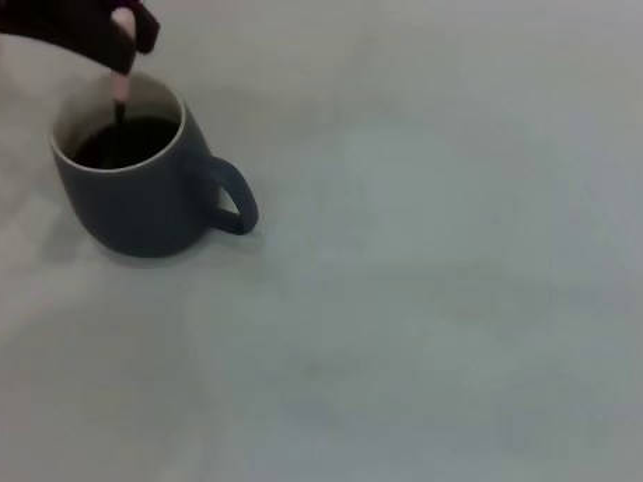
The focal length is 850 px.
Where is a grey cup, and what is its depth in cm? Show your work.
Position in the image: (144, 210)
Opposite edges: (79, 219), (203, 136)
Size in pixels = sqrt((203 - 79)**2 + (219 - 136)**2) = 149 px
True size ~ 10.1 cm
Depth = focal length * true size / size in pixels = 850 * 10.1 / 149 = 57.6 cm
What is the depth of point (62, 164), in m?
0.52
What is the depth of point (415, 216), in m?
0.61
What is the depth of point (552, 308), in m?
0.57
